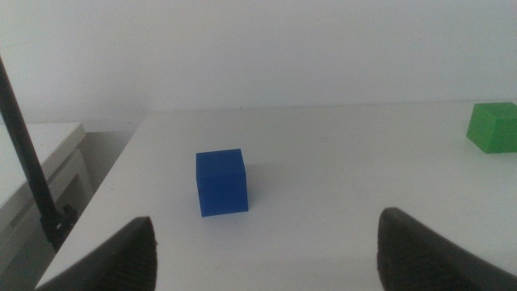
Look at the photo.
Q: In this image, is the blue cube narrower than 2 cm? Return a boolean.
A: false
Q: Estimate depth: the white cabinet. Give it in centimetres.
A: 55.0 cm
